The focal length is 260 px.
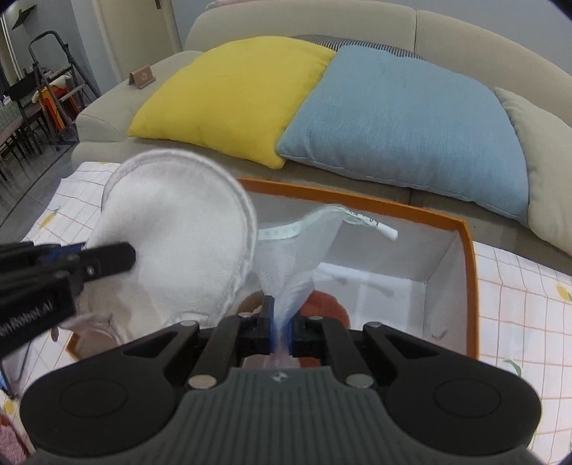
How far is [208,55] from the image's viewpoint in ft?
1.76

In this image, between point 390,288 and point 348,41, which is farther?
point 348,41

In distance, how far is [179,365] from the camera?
0.07 m

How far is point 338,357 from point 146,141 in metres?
0.64

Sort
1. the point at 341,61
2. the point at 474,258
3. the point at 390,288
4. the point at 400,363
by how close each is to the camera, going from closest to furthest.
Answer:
1. the point at 400,363
2. the point at 474,258
3. the point at 390,288
4. the point at 341,61

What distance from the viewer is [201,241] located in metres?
0.15

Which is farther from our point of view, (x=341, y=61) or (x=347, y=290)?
(x=341, y=61)

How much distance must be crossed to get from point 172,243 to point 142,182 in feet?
0.15

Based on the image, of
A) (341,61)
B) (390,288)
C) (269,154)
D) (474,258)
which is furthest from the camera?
(341,61)

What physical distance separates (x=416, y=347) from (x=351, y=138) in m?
0.32

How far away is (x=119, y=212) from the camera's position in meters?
0.15

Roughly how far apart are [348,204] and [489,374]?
0.19 meters

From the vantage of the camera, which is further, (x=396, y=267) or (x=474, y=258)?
(x=396, y=267)

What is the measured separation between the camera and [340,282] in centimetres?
28.9

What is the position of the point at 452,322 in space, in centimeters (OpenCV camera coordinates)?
(13.6, 6.5, 17.7)

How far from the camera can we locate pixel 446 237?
209 mm

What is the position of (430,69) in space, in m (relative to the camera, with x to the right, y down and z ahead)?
(0.294, -0.342, 0.392)

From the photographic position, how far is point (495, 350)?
0.21 metres

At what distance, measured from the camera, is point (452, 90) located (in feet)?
1.16

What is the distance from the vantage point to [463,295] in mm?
171

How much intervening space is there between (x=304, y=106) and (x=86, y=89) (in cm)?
222.0

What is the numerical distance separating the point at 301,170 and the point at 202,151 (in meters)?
0.20

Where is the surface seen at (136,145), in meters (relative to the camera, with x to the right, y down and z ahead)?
(-0.350, -0.230, 0.548)
